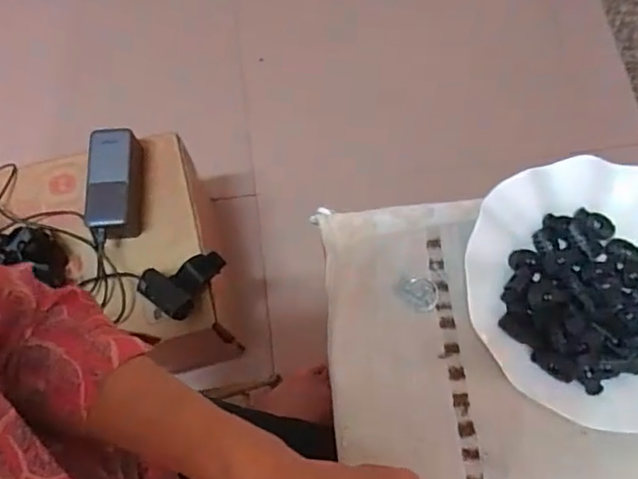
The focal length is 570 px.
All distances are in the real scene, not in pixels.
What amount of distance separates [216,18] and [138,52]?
0.261 m

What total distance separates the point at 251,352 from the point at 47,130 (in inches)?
49.04

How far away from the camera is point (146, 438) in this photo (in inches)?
12.88

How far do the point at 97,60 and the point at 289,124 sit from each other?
0.596m

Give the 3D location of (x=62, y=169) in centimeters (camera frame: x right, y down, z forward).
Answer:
(-33.9, -9.2, 74.7)

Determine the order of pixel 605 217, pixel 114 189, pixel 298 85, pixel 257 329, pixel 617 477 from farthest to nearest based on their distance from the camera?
1. pixel 298 85
2. pixel 257 329
3. pixel 114 189
4. pixel 605 217
5. pixel 617 477

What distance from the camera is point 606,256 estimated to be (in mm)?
404

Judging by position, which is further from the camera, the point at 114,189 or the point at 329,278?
the point at 114,189

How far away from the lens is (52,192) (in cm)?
73.2

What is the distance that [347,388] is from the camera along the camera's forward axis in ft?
1.282

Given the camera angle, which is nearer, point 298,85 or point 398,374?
point 398,374

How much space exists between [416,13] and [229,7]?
20.16 inches

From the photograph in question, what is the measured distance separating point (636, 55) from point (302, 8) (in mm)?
859

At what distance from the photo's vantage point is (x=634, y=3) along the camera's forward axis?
1.101 metres

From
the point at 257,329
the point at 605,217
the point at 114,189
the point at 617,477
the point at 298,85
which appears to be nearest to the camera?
the point at 617,477

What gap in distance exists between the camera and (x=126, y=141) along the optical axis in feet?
2.326

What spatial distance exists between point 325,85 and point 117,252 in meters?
1.199

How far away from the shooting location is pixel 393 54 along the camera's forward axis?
1.612 metres

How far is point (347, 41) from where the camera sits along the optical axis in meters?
1.654

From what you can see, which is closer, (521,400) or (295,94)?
(521,400)

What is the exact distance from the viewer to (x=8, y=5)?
61.21 inches

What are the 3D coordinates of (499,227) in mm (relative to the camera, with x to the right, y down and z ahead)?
(129, -9, 404)

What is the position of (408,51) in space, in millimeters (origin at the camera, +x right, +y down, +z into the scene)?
(251, -526, 1585)
